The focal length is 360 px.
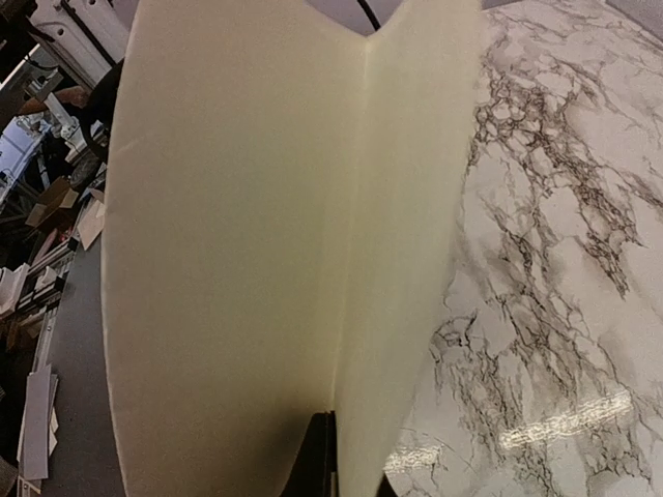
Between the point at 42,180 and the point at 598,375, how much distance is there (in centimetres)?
386.7

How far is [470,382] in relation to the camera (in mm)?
251

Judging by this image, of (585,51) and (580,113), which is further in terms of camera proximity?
(585,51)

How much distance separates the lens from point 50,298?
64.9cm

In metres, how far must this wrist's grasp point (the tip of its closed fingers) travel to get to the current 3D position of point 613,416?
0.243

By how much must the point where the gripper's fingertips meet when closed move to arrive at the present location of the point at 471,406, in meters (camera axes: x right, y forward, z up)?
(0.113, 0.147, -0.071)

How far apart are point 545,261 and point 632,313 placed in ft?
0.302

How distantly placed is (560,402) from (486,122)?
1.022ft

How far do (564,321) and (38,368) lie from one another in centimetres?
86.2

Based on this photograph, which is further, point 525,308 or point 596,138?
point 596,138

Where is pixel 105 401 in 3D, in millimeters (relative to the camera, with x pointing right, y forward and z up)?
(-312, 414, -221)

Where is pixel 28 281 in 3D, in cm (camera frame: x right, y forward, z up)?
(-80.9, 75.0, -9.5)

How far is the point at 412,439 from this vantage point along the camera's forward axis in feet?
0.807

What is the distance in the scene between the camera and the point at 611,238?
0.247 meters

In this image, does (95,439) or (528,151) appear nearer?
(528,151)

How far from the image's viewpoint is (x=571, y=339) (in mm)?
229

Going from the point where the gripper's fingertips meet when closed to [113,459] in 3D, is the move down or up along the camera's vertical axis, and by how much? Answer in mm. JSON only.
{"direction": "down", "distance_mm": 226}

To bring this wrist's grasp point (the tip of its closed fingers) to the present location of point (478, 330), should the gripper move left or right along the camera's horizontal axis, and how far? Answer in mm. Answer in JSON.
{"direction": "right", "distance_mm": 126}

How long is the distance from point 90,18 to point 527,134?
43.7 centimetres

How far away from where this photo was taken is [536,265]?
0.892 ft

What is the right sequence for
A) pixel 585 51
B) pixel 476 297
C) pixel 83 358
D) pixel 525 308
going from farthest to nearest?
pixel 83 358
pixel 585 51
pixel 476 297
pixel 525 308

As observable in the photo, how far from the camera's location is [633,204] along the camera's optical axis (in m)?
0.249

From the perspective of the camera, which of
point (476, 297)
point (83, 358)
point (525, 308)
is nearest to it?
point (525, 308)

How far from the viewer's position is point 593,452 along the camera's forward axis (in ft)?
0.582

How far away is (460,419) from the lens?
239 millimetres

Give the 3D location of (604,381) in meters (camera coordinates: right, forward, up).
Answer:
(0.213, 0.199, -0.102)

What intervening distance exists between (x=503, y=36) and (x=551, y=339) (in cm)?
46.9
